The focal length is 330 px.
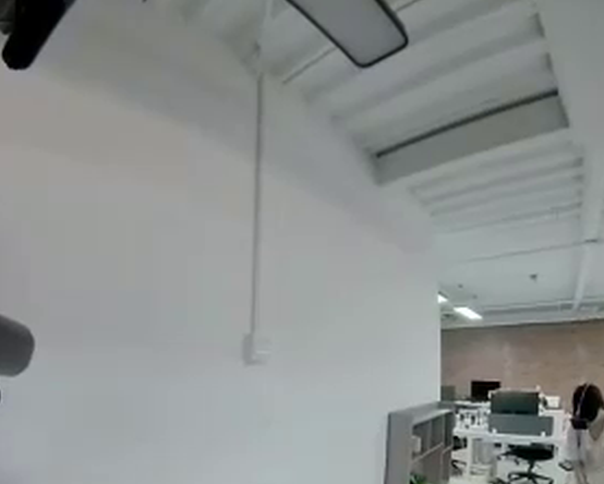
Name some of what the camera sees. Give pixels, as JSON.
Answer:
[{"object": "person", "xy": [589, 467]}]

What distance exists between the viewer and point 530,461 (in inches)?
114.38

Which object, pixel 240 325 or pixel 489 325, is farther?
pixel 489 325

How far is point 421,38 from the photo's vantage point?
4.165ft

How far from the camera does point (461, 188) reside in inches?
89.12

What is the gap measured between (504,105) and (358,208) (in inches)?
35.49

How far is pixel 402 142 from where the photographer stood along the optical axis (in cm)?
191.4

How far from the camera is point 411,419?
1528mm

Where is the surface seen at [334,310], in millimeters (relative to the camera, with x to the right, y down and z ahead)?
(144, 290, 1400)

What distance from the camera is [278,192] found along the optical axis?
51.35 inches

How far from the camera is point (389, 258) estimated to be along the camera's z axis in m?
1.91

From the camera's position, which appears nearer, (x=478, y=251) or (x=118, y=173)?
(x=118, y=173)

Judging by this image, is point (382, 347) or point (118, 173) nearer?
point (118, 173)

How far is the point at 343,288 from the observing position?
1.49m

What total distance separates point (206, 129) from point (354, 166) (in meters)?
0.94

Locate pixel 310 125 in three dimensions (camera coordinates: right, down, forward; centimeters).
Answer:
(4.7, -55.9, 161.1)

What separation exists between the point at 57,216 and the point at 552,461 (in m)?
4.98

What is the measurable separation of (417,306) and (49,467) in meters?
2.10
